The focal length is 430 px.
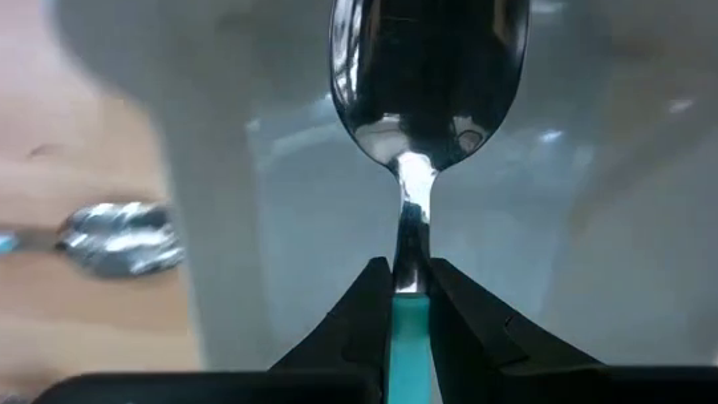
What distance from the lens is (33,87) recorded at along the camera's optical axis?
168 mm

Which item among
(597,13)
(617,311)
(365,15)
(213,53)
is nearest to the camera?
(365,15)

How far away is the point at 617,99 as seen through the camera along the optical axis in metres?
0.14

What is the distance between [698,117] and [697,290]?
0.08 metres

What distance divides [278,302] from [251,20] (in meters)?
0.12

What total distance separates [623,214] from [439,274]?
0.362ft

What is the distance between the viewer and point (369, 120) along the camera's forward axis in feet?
0.29

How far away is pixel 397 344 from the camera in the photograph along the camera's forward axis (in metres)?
0.09

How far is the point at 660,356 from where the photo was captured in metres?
0.20

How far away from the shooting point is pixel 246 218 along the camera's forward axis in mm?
185

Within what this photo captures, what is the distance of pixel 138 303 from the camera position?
21.3cm

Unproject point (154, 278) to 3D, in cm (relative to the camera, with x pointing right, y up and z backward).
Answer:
(-9.6, -3.6, -20.5)

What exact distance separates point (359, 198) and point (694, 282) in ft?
0.48

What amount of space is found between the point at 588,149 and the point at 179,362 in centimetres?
21.9

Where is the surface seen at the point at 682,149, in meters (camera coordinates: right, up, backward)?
(0.118, 0.019, -0.151)

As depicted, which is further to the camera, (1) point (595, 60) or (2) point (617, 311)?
(2) point (617, 311)

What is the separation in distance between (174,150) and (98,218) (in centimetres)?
4.8

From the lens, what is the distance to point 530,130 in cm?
15.2

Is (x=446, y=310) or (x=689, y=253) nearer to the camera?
(x=446, y=310)

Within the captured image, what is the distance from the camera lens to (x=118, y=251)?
19.2 centimetres

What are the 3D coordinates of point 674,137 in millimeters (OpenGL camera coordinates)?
(113, 23, -149)

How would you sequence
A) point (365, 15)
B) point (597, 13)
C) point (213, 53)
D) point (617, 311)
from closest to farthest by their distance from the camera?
point (365, 15) → point (597, 13) → point (213, 53) → point (617, 311)

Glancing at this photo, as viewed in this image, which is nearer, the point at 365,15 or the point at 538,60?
the point at 365,15
